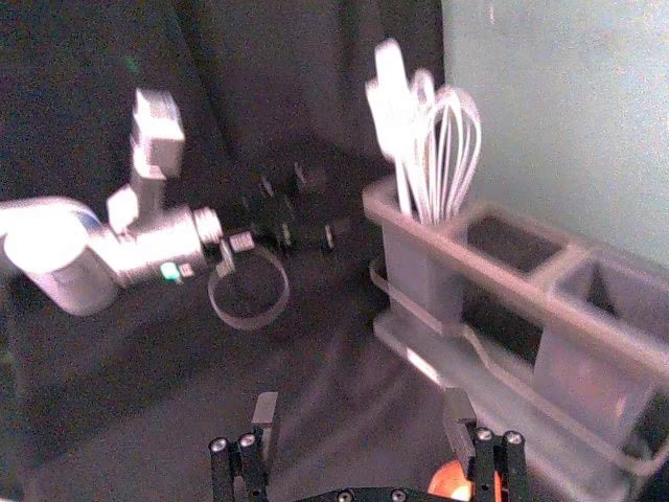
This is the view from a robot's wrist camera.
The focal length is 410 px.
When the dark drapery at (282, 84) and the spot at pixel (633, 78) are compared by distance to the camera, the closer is the spot at pixel (633, 78).
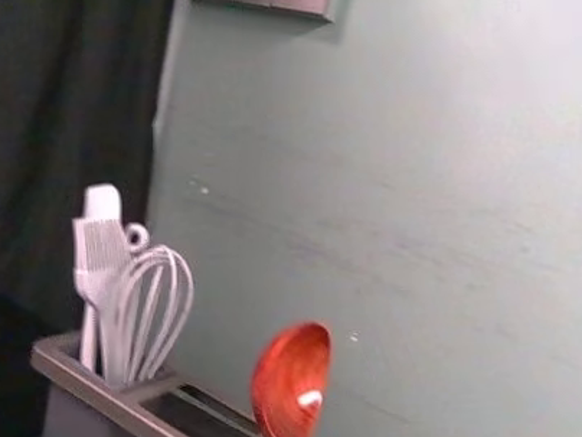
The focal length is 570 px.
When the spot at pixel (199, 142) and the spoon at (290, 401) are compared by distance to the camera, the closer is the spoon at (290, 401).
